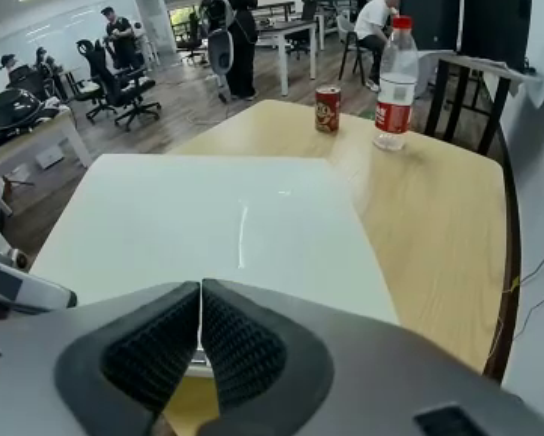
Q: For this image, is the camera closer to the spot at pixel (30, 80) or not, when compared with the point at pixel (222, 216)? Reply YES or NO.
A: NO.
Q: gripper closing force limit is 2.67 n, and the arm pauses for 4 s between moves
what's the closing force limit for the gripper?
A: 2.67 n
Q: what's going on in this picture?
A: a gripper is held over a table with a white board, a small can and a plastic bottle on it, in a busy room with people and office chairs in the background.
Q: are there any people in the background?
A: yes, there are a few people in the room.
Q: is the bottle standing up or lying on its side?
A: it's standing upright.
